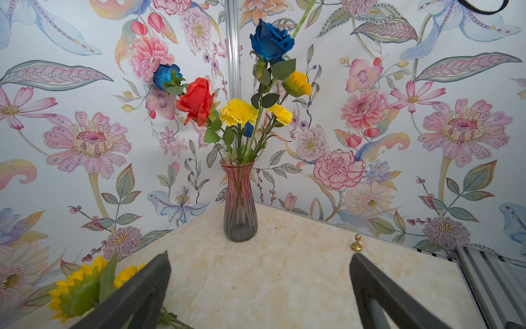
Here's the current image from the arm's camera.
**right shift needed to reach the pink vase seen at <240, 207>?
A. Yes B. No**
B.

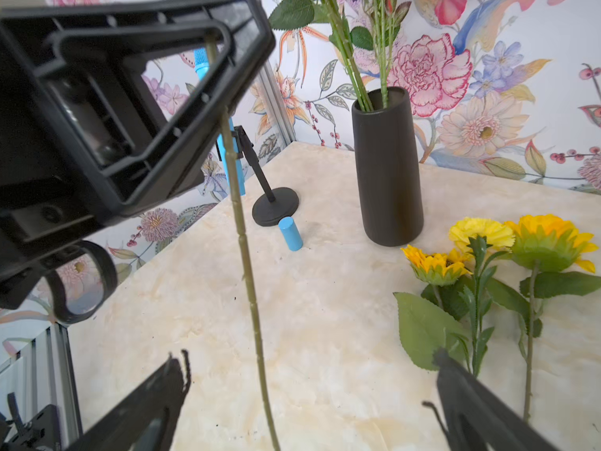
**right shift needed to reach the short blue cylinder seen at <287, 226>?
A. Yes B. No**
B.

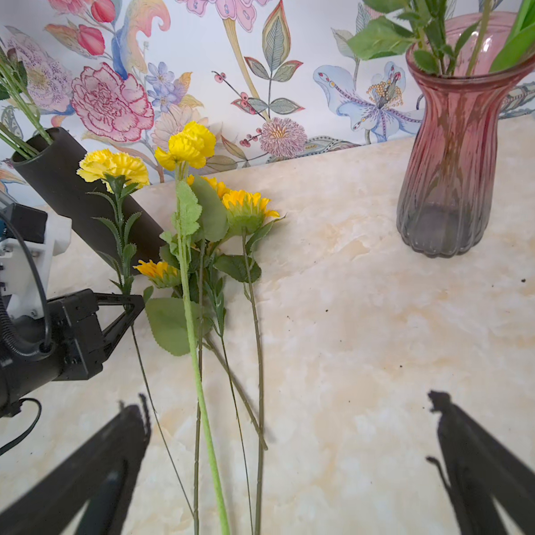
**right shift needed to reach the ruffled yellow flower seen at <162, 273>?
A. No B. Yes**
A.

